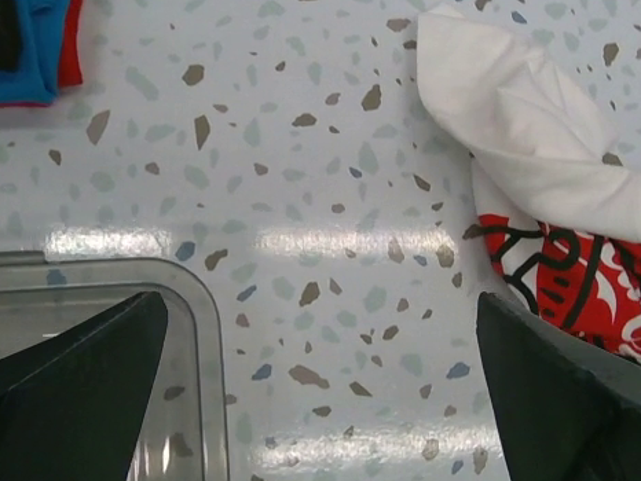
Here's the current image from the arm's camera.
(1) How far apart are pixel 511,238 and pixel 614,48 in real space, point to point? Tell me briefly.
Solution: About 229 mm, straight-line.
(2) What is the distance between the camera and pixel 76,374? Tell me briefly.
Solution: 101 mm from the camera.
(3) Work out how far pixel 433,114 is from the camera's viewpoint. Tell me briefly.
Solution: 412 mm or so.
